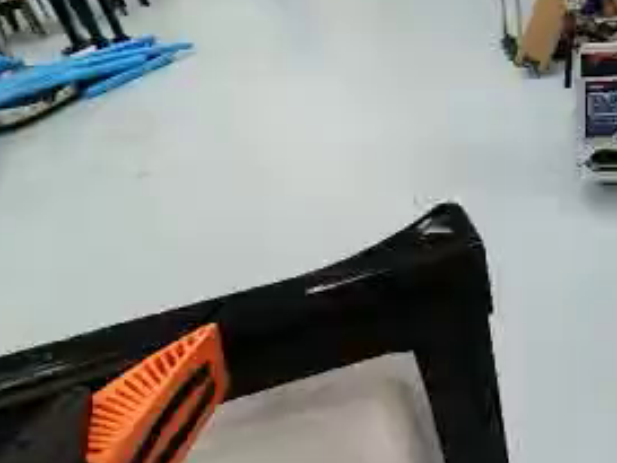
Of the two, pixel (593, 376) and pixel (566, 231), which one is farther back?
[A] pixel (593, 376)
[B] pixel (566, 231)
B
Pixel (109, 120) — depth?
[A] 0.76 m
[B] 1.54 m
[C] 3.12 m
C
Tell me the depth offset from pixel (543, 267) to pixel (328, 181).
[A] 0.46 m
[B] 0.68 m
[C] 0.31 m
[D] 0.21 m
B
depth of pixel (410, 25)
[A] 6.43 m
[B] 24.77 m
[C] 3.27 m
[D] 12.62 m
C
